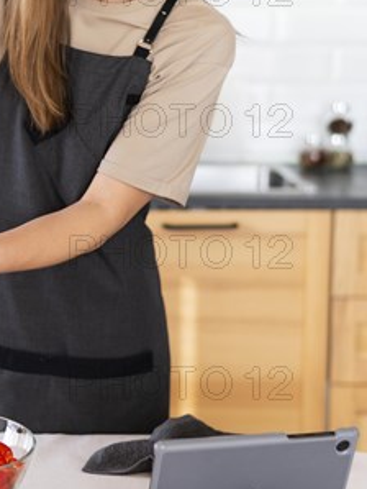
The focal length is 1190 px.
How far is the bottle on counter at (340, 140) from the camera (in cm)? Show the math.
Endpoints: (339, 102), (338, 170)
Physical size ≈ 19.5 cm
Apparent size = √((339 - 338)² + (170 - 102)²) = 68 px
Distance from the camera = focal length · physical size / apparent size = 1190 · 19.5 / 68 = 341.2 cm
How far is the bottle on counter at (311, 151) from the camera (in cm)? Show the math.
Endpoints: (311, 135), (311, 172)
Physical size ≈ 10.2 cm
Apparent size = 172 - 135 = 37 px
Distance from the camera = focal length · physical size / apparent size = 1190 · 10.2 / 37 = 328.1 cm
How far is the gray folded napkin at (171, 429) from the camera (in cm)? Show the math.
Endpoints: (83, 470), (227, 434)
Physical size ≈ 18.3 cm
Apparent size = √((227 - 83)² + (470 - 434)²) = 148 px
Distance from the camera = focal length · physical size / apparent size = 1190 · 18.3 / 148 = 147.1 cm
